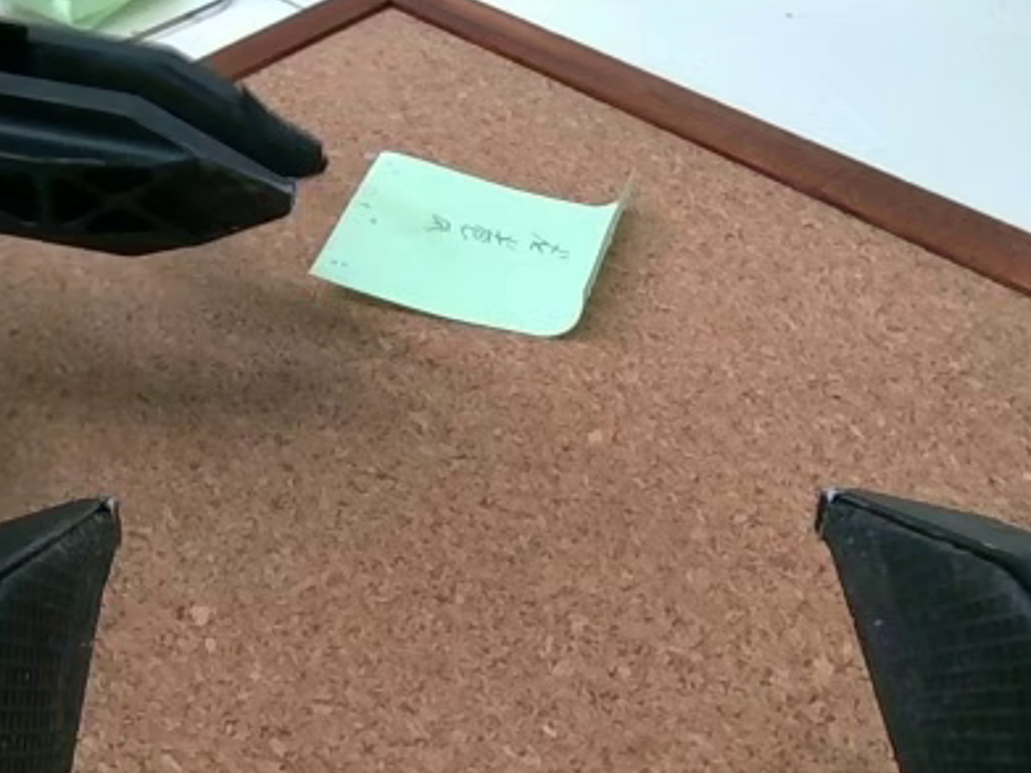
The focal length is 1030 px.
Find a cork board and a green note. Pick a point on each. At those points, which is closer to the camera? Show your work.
Cork board: pixel (489, 763), depth ≈ 16.5 cm
Green note: pixel (436, 238), depth ≈ 25.9 cm
Comparison: 16.5 < 25.9
Answer: cork board
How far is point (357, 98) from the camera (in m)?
0.312
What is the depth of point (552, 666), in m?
0.176
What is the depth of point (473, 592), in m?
0.187
